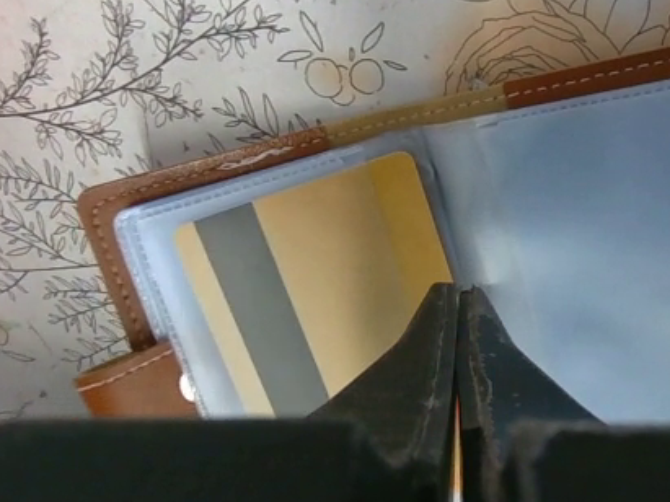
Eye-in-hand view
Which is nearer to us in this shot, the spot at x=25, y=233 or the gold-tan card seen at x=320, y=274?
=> The gold-tan card seen at x=320, y=274.
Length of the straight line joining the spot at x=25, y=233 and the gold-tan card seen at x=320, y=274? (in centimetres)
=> Around 10.7 cm.
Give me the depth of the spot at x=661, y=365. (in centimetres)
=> Around 14.9 cm.
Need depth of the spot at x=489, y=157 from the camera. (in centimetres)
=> Around 14.3 cm.
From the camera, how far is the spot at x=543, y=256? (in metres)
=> Around 0.146 m.
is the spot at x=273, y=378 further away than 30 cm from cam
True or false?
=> False.
